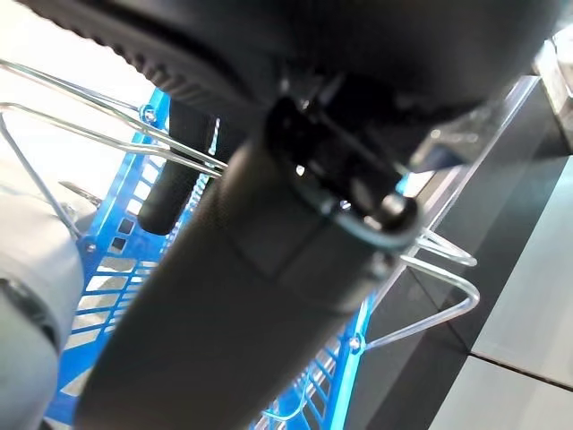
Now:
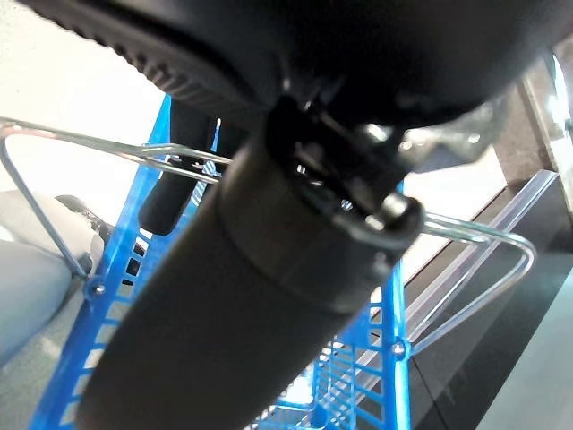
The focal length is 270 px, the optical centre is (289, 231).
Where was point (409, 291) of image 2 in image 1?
hidden
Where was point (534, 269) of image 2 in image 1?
[521, 177]
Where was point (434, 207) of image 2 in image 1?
hidden
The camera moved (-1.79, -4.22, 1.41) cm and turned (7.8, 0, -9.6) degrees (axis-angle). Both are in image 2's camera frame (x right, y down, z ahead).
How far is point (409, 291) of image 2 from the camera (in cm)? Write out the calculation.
Match in image 1: hidden, so can't triangulate
Depth by eye ≈ 66.8 cm
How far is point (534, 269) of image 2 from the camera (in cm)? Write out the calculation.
Match in image 1: (521, 177)
Lens distortion: small
With the camera's turn undone = (521, 177) rotated by (-7.8, 0, 9.6) degrees = (522, 253)
Shift in y = 253 − 269 = -16 px
Pixels from centre = 253 − 231 = 22 px
Depth = (focal length × move down − pixels from centre × move ahead) ÷ shift = (270 × (-4.22) − 22 × 1.41) ÷ (-16) = (-1139.4 − 31.02) ÷ (-16) = -1170.42 ÷ (-16) = 73.2 cm
